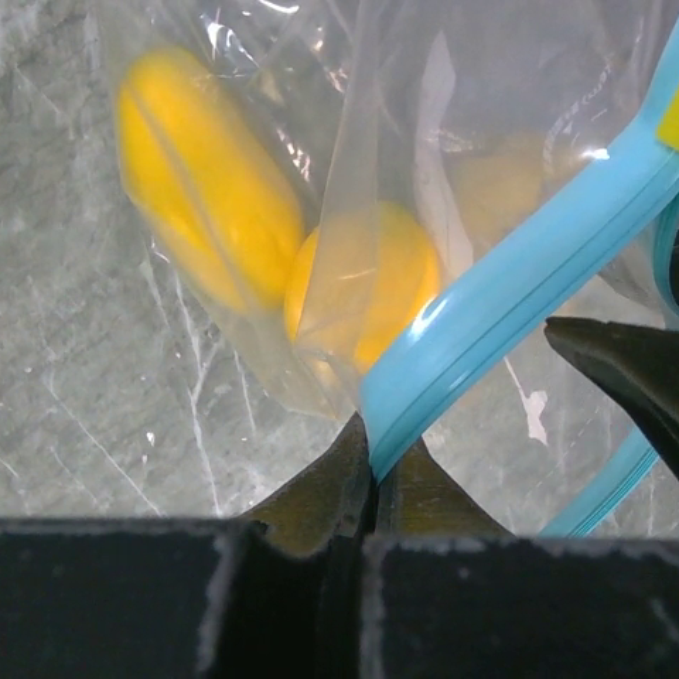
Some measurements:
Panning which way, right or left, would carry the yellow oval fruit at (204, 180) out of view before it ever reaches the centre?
Right
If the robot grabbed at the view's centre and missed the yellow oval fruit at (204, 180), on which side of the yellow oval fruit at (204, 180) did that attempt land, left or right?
Right
